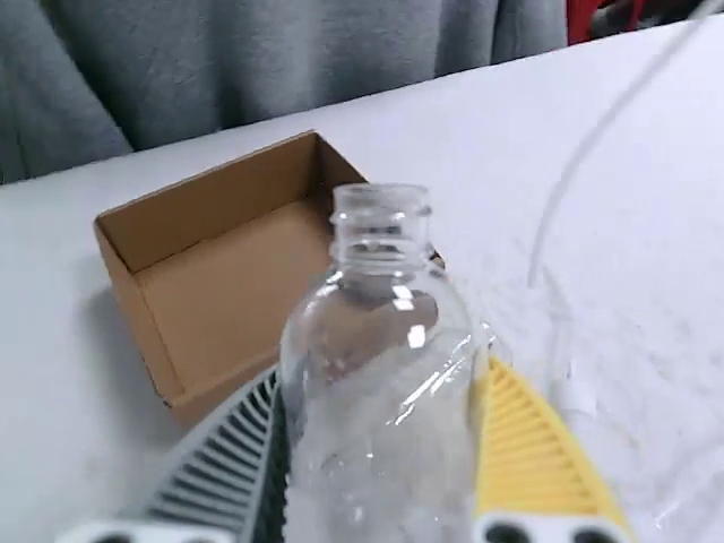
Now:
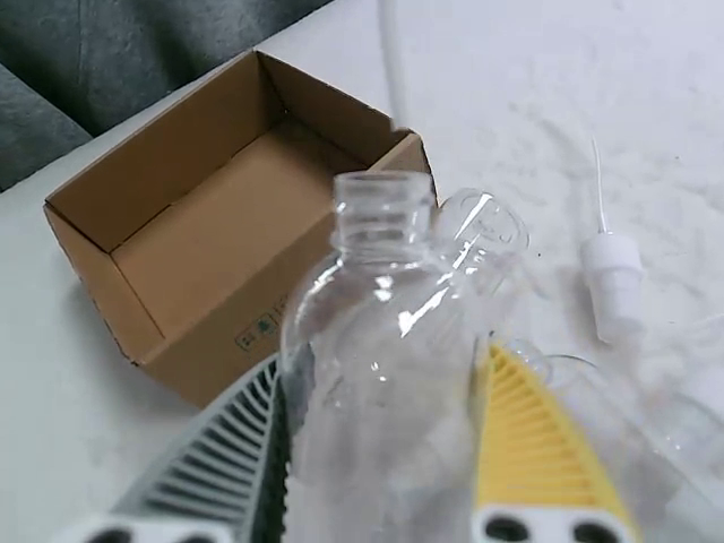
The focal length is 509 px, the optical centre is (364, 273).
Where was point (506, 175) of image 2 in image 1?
[500, 300]
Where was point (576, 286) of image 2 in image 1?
hidden
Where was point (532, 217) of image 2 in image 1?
[515, 344]
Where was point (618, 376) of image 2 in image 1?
hidden
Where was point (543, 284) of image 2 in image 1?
hidden
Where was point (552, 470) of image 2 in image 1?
on the gripper
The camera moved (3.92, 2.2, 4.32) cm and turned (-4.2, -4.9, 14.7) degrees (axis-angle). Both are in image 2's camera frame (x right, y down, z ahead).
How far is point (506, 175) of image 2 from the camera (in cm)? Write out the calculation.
Same point in image 1: (500, 300)
Lens distortion: small
Without the rotation = (500, 300) rotated by (4.2, 4.9, -14.7) degrees = (545, 221)
Parallax in y = 221 - 175 = 46 px
Pixels from centre = 221 - 273 = -52 px
Depth = (focal length * move down - pixels from centre * move ahead) / parallax = (509 * 2.2 - (-52) * 4.32) / 46 = (1119.8 - (-224.64)) / 46 = 1344.44 / 46 = 29.2 cm
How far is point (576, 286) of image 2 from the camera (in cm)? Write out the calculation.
Same point in image 1: hidden, so can't triangulate
Depth by eye ~ 24.0 cm
